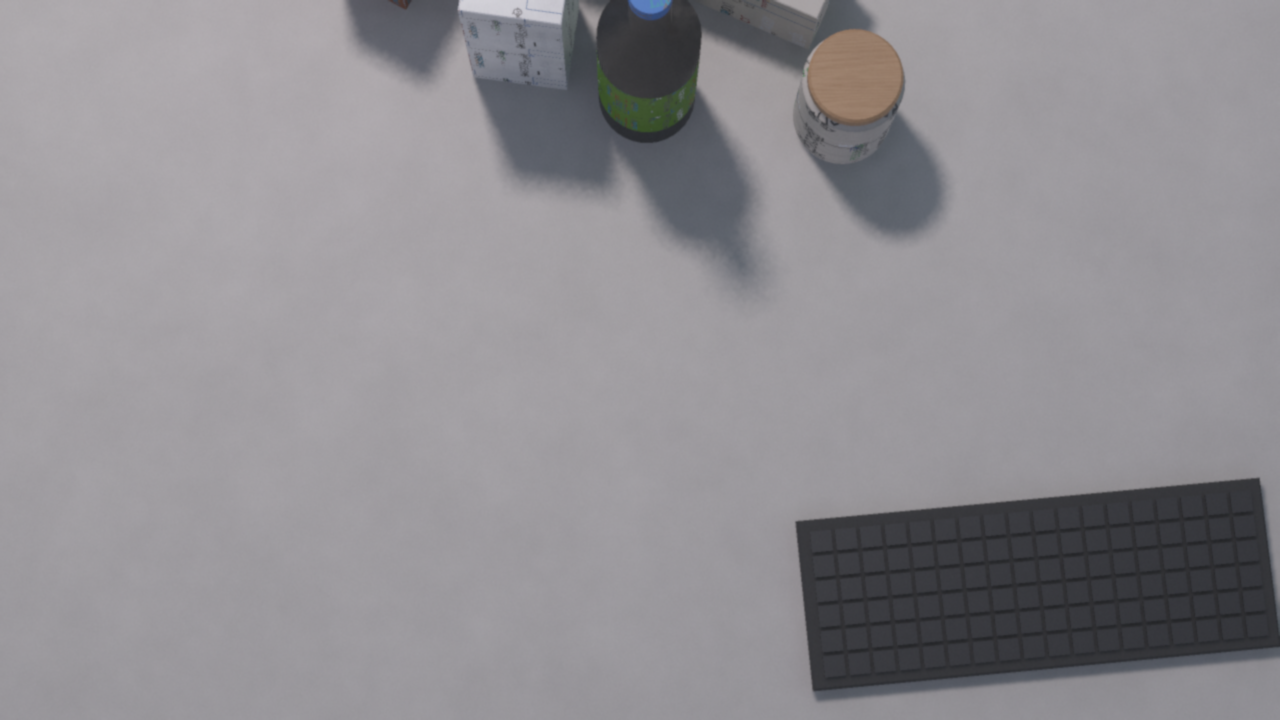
Tell me the distance between the jar at (x=848, y=96) and the keyboard at (x=1036, y=584). Tell me briefly.
Somewhere around 0.40 m.

How far apart, point to point, are the spot at pixel (x=637, y=646) and the spot at pixel (x=61, y=407)? Tell me briefly.
Estimated: 0.48 m.

does the camera sit more than 1 m from the spot at pixel (x=61, y=407)
yes

From this vantage point, how far off is the jar at (x=848, y=96)? Tell me briefly.
Approximately 1.99 m.

What's the camera depth reading for the keyboard at (x=1036, y=584)? Answer in a sentence.
It's roughly 2.06 m from the lens.

Depth estimate for the spot at pixel (x=1150, y=622), please. Answer in a sentence.
It's 2.06 m away.

